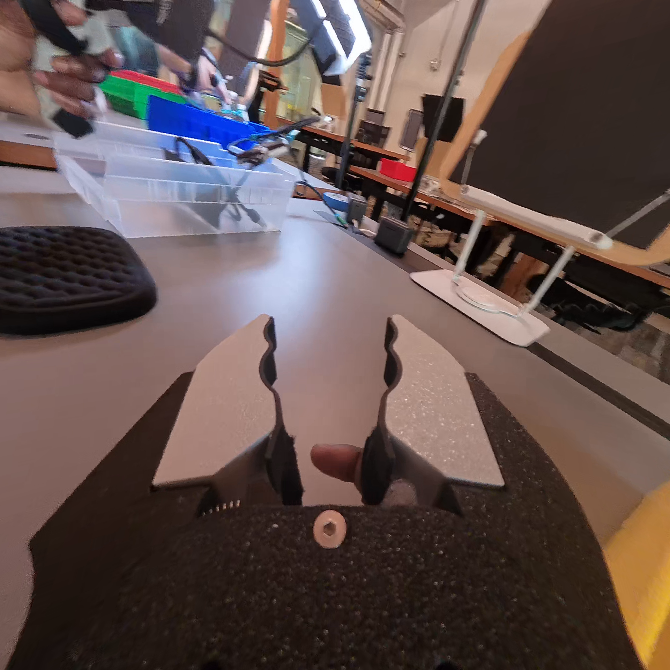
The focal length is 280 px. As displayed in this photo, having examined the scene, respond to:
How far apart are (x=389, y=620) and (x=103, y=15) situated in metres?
0.425

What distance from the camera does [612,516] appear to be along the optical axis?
22.4 centimetres

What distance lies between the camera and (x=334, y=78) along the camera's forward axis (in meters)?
2.345

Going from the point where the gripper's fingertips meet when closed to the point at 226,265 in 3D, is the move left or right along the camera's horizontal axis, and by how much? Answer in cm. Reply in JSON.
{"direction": "left", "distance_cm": 15.0}

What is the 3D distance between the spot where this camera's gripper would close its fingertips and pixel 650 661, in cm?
25.5

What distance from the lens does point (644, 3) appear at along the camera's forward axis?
0.332 metres

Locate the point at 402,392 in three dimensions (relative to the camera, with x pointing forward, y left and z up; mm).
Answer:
(84, -20, -17)

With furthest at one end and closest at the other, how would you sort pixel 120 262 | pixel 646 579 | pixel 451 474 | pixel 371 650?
1. pixel 120 262
2. pixel 646 579
3. pixel 451 474
4. pixel 371 650

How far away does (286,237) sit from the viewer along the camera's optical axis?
538mm

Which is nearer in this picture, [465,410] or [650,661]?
[465,410]

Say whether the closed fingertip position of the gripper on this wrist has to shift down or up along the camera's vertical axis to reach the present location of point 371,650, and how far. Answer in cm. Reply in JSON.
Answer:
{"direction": "down", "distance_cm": 5.1}

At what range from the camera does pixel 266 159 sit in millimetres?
500

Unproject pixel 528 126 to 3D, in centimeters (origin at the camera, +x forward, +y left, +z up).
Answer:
(40.4, -27.8, 30.0)

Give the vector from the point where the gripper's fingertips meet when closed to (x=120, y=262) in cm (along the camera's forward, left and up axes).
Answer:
(15.2, 22.4, 6.8)

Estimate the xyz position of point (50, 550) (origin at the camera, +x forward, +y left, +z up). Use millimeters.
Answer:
(128, 130, -99)

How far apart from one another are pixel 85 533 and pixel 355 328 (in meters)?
0.307

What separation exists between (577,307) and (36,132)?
1927mm

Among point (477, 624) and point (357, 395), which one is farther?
point (357, 395)

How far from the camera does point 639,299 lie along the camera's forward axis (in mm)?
1256

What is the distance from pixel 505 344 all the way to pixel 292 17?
22.668 ft

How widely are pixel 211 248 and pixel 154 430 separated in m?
0.406

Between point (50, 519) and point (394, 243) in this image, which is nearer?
point (50, 519)

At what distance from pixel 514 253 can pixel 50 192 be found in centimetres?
207.4

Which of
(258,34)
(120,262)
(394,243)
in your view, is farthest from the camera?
(258,34)

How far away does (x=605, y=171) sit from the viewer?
352mm

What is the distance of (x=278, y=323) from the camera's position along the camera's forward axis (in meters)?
0.315

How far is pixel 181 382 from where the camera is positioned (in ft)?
0.284
